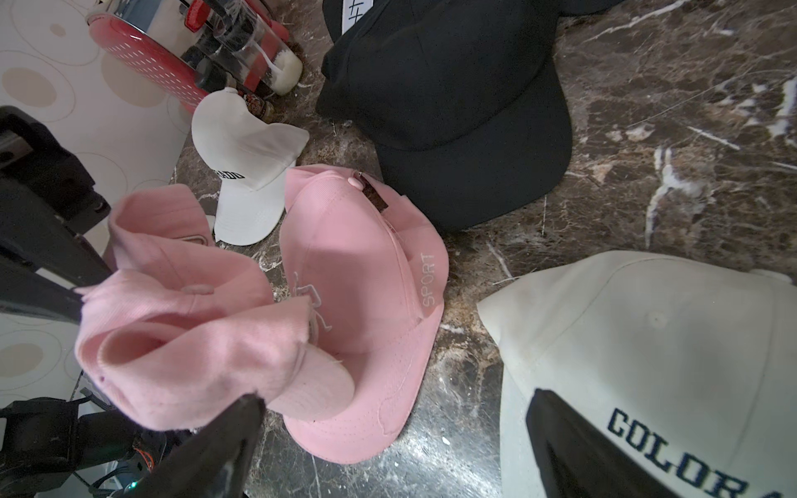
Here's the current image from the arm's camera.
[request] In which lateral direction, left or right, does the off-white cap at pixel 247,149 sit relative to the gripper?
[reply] left
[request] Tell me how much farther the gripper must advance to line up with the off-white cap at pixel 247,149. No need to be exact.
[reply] 286 millimetres
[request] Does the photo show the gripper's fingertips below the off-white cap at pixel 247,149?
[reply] yes
